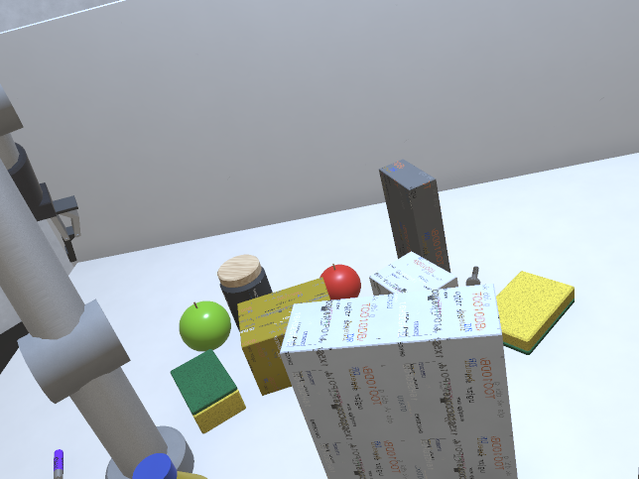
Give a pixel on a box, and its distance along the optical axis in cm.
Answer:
(405, 390), 44.7 cm

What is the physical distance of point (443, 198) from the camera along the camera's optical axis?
1011mm

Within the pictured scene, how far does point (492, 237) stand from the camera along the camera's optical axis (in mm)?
879

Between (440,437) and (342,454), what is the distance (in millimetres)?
87

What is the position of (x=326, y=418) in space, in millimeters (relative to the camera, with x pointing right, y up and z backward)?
(6, -147, -479)

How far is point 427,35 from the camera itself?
0.89 meters

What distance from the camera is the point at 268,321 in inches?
27.73

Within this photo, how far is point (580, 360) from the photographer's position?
64.2cm

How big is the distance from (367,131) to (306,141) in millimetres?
106

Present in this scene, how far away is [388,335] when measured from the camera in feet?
1.41

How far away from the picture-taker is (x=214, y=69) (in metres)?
0.94

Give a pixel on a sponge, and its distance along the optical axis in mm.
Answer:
[531, 309], 693 mm

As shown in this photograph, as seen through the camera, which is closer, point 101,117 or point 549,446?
point 549,446

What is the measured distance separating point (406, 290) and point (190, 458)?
303 millimetres

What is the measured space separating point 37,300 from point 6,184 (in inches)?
4.11

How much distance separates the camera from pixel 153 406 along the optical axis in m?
0.75

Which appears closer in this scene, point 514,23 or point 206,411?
point 206,411

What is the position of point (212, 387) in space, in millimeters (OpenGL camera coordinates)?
(-127, -177, -696)

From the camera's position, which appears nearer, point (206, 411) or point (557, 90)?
point (206, 411)
